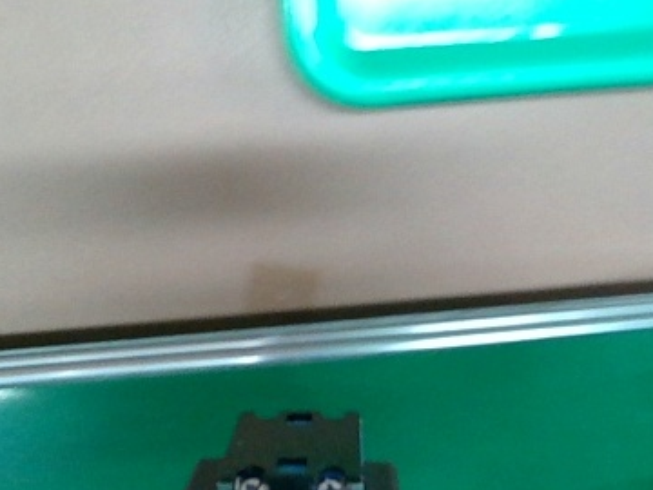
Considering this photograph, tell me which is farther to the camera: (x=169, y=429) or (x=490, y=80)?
(x=490, y=80)

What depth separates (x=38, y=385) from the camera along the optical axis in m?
0.236

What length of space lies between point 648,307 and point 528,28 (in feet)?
0.385

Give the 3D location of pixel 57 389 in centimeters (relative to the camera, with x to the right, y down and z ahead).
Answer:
(-9.0, 4.8, 23.6)

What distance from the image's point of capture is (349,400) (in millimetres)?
238

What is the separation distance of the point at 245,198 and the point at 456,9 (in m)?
0.112

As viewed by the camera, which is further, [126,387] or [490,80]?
[490,80]

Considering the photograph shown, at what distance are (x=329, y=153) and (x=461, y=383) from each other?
108 millimetres

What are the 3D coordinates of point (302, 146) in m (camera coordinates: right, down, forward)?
(-0.010, -0.040, 0.286)

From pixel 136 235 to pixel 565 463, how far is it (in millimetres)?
189

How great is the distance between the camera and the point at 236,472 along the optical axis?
0.430 ft

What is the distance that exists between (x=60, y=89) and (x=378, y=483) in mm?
209

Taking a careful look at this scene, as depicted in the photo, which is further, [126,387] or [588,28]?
[588,28]

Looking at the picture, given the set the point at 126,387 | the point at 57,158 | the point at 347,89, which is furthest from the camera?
the point at 57,158

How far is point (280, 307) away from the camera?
30.3cm

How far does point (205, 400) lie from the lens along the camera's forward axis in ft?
0.779

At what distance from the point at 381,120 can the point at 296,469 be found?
0.596 ft

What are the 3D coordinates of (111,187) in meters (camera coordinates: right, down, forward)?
(-0.088, -0.023, 0.289)

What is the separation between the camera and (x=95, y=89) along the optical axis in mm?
279

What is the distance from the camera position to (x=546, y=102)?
284 millimetres

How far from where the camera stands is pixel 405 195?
29.2 cm

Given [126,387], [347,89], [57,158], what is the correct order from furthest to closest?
1. [57,158]
2. [347,89]
3. [126,387]

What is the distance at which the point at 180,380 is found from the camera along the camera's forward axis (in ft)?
0.773
